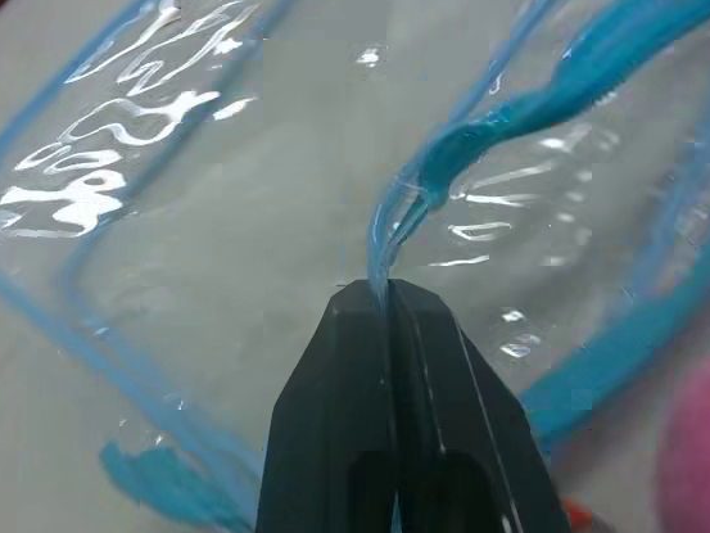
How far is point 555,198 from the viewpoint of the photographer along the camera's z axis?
0.457ft

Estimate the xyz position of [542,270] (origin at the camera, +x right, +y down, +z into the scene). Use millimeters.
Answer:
(49, 1, 133)

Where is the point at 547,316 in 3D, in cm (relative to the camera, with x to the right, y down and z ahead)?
(4.8, 1.3, 12.7)

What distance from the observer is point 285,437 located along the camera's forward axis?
0.061m

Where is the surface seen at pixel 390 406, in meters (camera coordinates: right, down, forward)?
(0.004, 0.018, 0.063)

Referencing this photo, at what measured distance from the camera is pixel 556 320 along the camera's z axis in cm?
12.6

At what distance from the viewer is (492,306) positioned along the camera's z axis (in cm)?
13.0

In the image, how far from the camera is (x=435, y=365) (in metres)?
0.069

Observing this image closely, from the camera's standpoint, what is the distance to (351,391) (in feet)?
0.209

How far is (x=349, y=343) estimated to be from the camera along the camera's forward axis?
69 mm

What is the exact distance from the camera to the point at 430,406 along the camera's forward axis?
63 millimetres

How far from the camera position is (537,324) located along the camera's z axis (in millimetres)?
126
